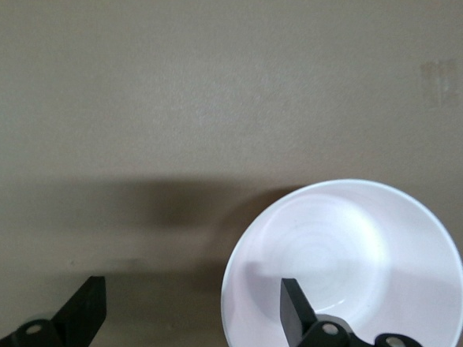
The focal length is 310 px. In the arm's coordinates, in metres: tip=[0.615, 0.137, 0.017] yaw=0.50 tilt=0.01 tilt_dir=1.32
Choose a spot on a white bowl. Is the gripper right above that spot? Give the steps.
White bowl: at (374, 262)
Where the gripper would land: (195, 267)
Gap right in the image ≈ 0.110 m
Gap up in the image ≈ 0.000 m
Image right, in the arm's axes = (cos(yaw), sin(yaw)) = (cos(0.50), sin(0.50)) = (0.878, 0.479)
Image up, in the arm's axes = (-sin(yaw), cos(yaw)) = (-0.479, 0.878)
Move = gap right × image right + gap up × image up = 0.110 × (0.878, 0.479) + 0.000 × (-0.479, 0.878) = (0.097, 0.053) m
Goal = tip + move = (0.615, 0.137) + (0.097, 0.053) = (0.712, 0.190) m
Distance to move = √(0.097² + 0.053²) = 0.111 m
Lined up (within 0.02 m)? 0.111 ≥ 0.02, so no
